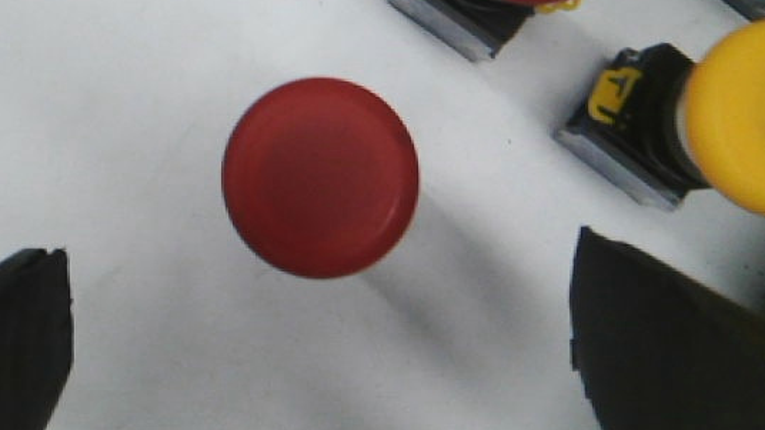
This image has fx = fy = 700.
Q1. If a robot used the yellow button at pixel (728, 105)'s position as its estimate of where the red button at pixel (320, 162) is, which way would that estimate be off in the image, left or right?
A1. Right.

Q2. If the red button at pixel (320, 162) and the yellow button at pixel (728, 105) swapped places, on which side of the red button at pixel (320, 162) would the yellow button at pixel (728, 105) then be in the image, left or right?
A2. Left.

